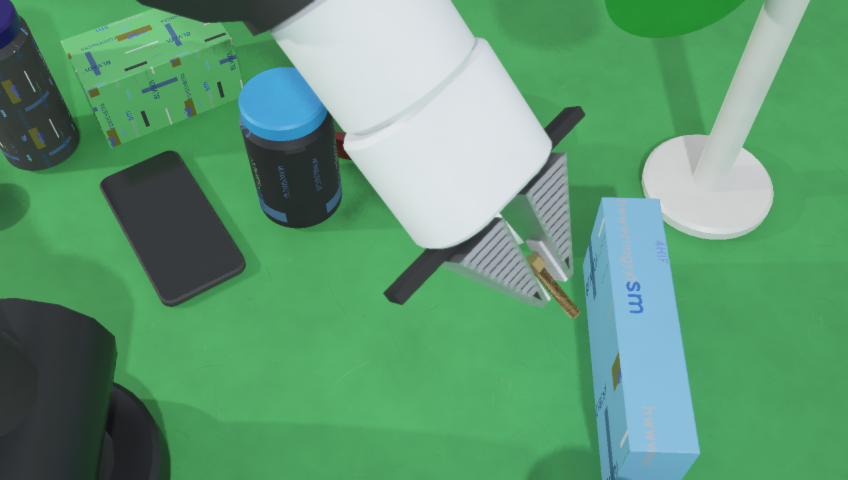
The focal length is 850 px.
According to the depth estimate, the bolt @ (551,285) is 0.401 m from the camera.
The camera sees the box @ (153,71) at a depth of 0.706 m.
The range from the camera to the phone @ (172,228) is 0.683 m.
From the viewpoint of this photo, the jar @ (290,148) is 0.608 m away.
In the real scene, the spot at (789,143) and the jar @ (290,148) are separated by 0.440 m, point to point.
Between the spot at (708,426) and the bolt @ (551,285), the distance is 0.263 m.
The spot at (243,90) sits 0.614 m from the camera.
